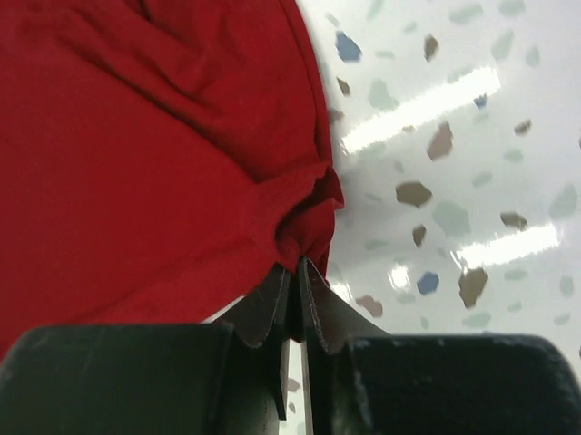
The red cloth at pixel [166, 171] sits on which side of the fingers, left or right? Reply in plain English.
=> Left, no doubt.
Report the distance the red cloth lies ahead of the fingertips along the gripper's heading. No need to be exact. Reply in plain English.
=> About 11 cm.
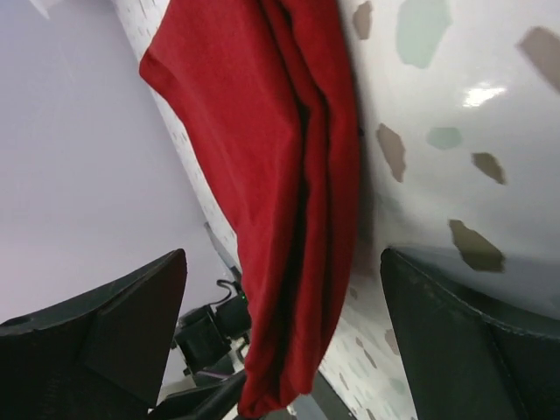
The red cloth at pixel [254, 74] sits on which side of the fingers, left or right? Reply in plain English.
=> Left, no doubt.
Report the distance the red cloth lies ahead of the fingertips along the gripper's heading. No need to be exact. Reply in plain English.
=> About 4 cm.
